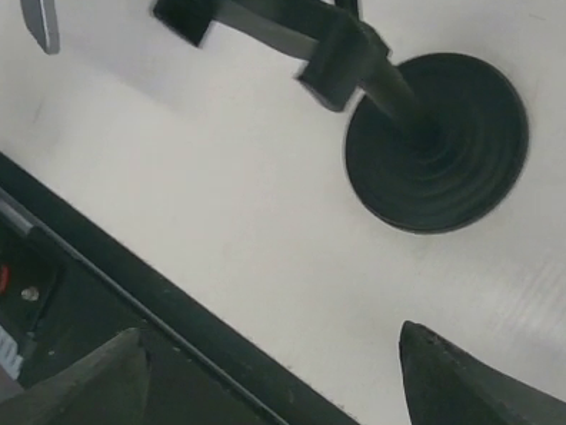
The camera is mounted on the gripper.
As seen in the photo, which lies farther from the camera: the spot at x=227, y=77 or the spot at x=310, y=316?
1. the spot at x=310, y=316
2. the spot at x=227, y=77
2.
What's the range from the camera to the spot at x=119, y=261?
1. 46.6 centimeters
2. 32.4 centimeters
1.
Between the spot at x=119, y=261 and the spot at x=177, y=394, what's the distance?
1. 19.3 centimeters
2. 12.6 centimeters
2.
Estimate the distance between the camera and the spot at x=555, y=266.
1. 31.1 centimeters
2. 14.3 centimeters
1.
How far away does the spot at x=353, y=316 sit from the point where this was shot?
1. 23.3 centimeters
2. 9.7 centimeters
3. 35.9 centimeters
4. 15.0 centimeters
3.
Distance of the spot at x=177, y=394 from the lens?
1. 40.9 centimeters
2. 80.5 centimeters
1.
What's the depth to the spot at x=109, y=312?
1. 45.5 centimeters
2. 77.0 centimeters
1.
If you measured straight from the spot at x=555, y=266 to the spot at x=109, y=312 with a ruler, what would you get?
1. 33.4 centimeters
2. 53.8 centimeters
3. 20.7 centimeters
1.
